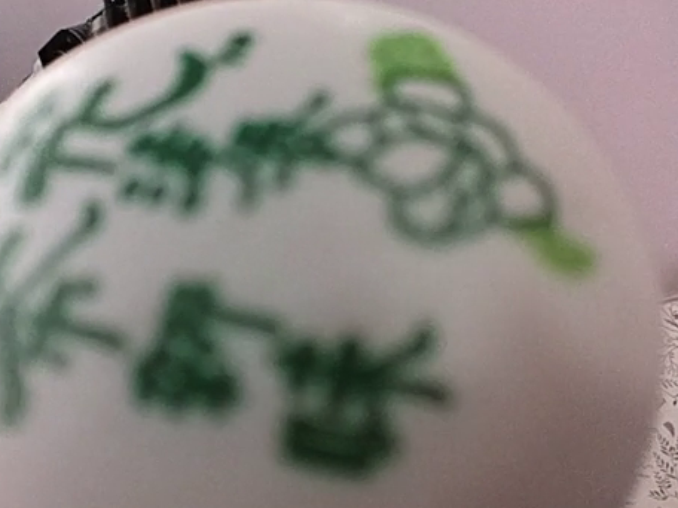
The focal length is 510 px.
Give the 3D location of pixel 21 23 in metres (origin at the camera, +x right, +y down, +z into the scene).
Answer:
(-0.365, -0.273, 0.465)

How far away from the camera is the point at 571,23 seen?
52.4 centimetres

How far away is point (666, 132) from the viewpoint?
59.8 centimetres

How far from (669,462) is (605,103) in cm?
43.8

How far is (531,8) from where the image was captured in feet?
1.687

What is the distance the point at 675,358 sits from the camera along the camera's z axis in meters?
0.561

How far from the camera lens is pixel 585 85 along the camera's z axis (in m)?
0.561

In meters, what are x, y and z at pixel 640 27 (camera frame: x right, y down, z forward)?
(0.387, -0.289, 0.526)

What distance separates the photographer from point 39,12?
1.524 feet

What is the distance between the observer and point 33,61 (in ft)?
1.599

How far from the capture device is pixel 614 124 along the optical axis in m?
0.588

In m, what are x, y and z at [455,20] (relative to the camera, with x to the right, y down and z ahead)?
(0.133, -0.263, 0.519)

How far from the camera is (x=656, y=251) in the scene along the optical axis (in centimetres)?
68.8

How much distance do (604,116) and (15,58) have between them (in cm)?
73.4
